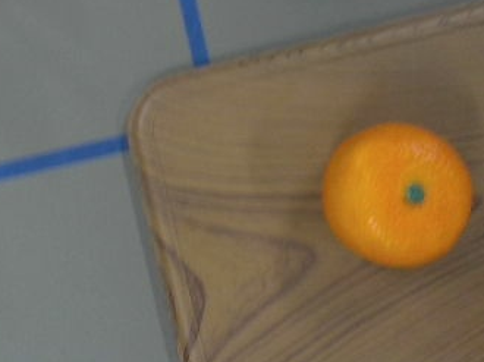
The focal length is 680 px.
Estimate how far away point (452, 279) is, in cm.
36.8
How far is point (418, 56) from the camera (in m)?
0.38
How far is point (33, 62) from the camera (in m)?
0.41
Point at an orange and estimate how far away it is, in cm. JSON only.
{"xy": [399, 195], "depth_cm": 33.1}
